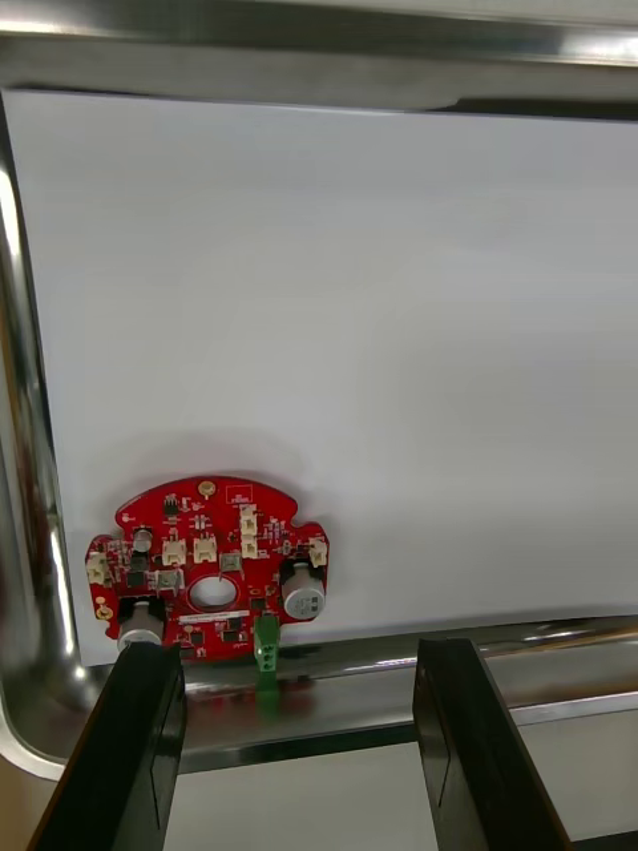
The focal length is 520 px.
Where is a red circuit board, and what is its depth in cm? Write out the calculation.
Pixel: (246, 536)
Edge pixels: (87, 567), (327, 567)
Size in pixels = 327 - 87 = 240 px
Actual size ≈ 9.0 cm
Distance = focal length * actual size / size in pixels = 520 * 9.0 / 240 = 19.5 cm
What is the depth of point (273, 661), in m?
0.208
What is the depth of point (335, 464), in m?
0.207
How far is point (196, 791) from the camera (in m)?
0.243
